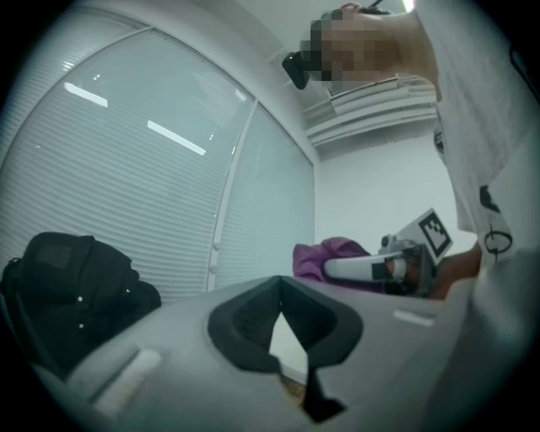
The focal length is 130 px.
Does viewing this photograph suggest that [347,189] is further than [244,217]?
Yes

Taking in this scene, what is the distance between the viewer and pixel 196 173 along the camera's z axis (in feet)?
1.769

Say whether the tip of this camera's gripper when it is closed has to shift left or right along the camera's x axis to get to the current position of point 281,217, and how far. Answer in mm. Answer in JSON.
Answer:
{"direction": "right", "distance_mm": 57}

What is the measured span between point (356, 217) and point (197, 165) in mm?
1524

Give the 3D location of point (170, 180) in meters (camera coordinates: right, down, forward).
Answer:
(-0.436, -0.142, 0.449)

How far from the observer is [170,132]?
43.4cm

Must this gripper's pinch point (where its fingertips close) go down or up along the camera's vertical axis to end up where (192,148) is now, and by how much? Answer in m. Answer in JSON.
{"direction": "up", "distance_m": 0.379}

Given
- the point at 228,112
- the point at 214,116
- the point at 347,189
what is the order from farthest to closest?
the point at 347,189
the point at 228,112
the point at 214,116

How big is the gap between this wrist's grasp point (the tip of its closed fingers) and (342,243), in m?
0.091

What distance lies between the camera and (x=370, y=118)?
1128 millimetres

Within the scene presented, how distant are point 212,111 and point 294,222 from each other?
1.035 m

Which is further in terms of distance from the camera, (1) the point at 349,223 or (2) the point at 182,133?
(1) the point at 349,223

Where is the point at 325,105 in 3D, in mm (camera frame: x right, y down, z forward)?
(777, -1635, 1482)

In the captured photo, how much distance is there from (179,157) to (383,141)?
90.87 inches

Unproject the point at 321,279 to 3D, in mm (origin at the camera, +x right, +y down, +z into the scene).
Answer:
(60, 81, 142)

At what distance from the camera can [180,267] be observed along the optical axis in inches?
17.70

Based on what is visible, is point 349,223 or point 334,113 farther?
point 334,113

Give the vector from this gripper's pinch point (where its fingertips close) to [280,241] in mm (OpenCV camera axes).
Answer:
(48, 158, 855)

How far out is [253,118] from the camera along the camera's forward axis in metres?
0.870

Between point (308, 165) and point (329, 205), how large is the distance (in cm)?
57.4

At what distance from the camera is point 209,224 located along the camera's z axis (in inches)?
22.64

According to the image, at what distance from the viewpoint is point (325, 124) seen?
1.418 meters

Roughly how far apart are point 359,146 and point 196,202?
2172mm

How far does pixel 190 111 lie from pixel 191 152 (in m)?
0.255

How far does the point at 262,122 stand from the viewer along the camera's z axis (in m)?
0.956

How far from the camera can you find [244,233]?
2.374 feet

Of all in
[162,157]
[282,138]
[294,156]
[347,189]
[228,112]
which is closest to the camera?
[162,157]
